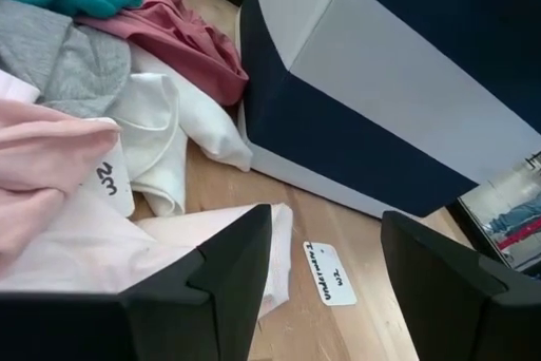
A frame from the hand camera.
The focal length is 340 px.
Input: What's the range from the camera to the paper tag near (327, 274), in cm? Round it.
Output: 25 centimetres.
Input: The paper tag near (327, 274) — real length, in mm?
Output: It measures roughly 50 millimetres.
